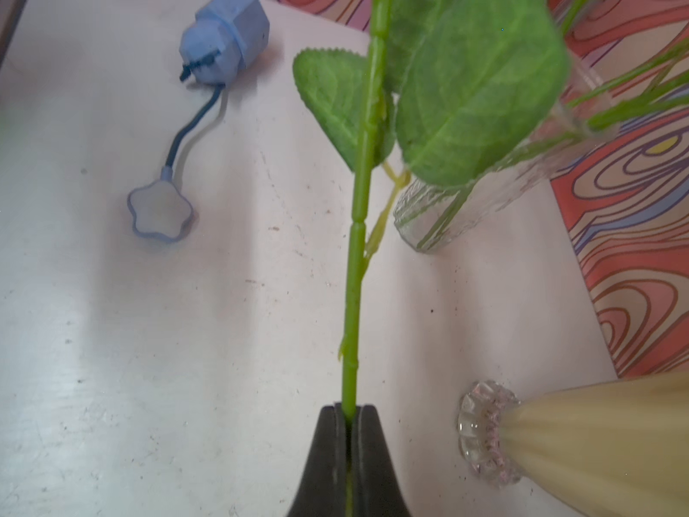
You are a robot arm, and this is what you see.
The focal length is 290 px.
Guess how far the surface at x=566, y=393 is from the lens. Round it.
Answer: I'd say 21 cm.
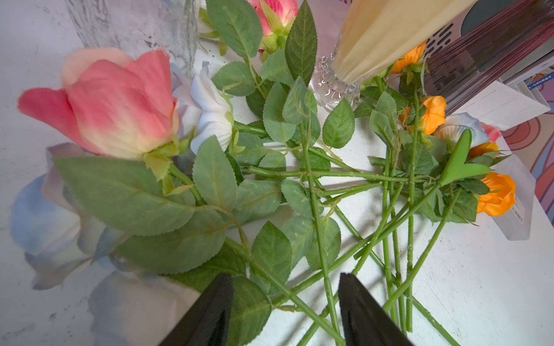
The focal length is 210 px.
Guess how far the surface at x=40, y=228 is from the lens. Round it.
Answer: I'd say 10 cm.
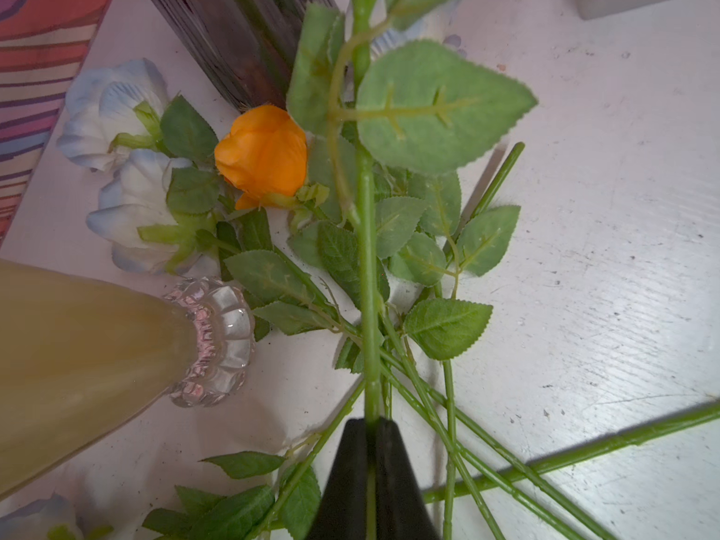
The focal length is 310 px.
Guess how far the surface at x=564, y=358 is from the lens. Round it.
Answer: I'd say 19 cm.
